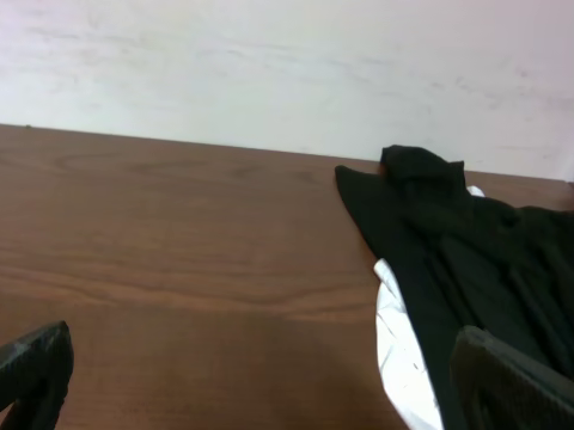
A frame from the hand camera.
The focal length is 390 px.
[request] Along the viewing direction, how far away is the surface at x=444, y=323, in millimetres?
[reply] Somewhere near 325 mm.
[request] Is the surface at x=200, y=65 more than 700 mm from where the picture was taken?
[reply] no
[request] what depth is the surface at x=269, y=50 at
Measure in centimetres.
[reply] Estimated at 53.6 cm.
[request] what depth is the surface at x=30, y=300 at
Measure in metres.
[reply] Estimated at 0.298 m.
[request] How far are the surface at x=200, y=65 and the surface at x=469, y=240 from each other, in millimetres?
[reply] 411 mm
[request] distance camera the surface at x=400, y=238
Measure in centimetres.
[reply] Looks like 43.1 cm.
